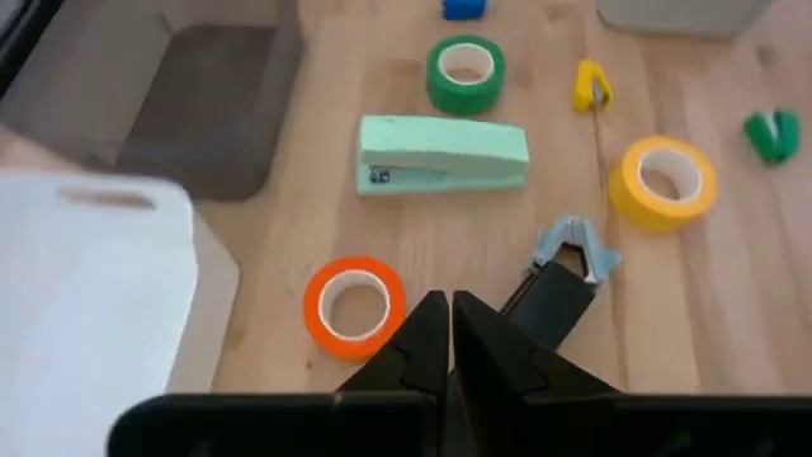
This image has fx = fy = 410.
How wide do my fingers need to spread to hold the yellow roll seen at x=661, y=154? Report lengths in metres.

0.059m

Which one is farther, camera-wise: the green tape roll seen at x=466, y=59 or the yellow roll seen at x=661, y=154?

the green tape roll

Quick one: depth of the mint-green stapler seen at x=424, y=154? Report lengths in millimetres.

258mm

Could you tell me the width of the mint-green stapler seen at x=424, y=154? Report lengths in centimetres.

5.2cm

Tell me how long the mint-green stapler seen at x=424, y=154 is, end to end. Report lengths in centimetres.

11.1cm

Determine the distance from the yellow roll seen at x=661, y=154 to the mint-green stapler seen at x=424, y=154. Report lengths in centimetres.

16.5cm

